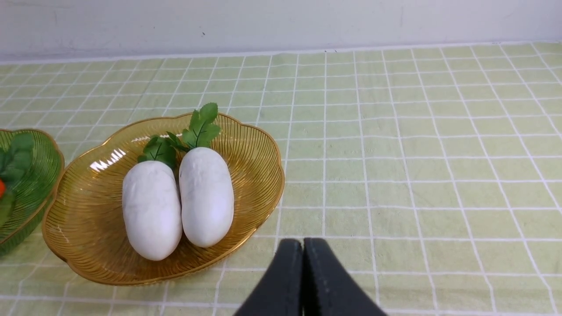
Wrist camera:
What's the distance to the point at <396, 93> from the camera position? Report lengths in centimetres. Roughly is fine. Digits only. 58
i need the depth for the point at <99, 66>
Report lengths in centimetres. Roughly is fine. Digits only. 73
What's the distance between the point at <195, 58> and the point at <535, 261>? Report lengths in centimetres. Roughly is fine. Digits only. 60
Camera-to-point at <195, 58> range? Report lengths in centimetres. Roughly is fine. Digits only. 72
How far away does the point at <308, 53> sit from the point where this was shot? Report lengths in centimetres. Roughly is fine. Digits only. 70
